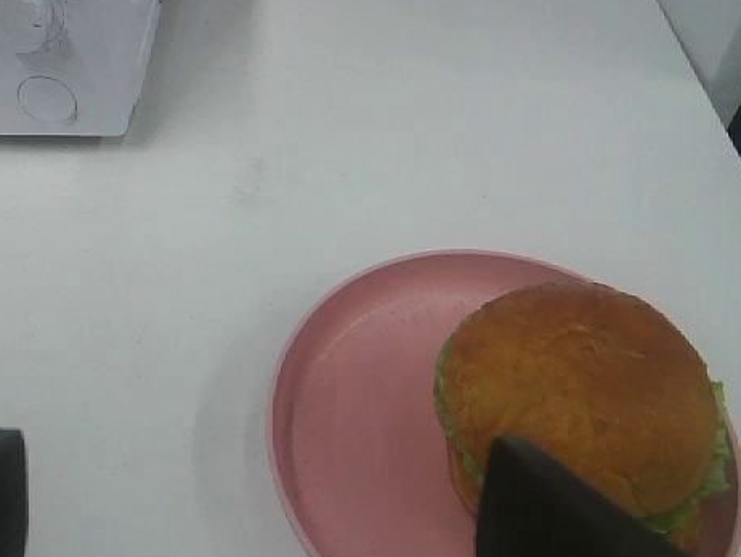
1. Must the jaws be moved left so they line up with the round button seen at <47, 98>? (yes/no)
yes
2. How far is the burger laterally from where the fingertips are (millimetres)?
It's 115 mm right.
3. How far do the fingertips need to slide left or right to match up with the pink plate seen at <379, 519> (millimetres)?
Maybe 56 mm right.
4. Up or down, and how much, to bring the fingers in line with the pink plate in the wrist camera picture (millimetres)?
Jog 150 mm down.
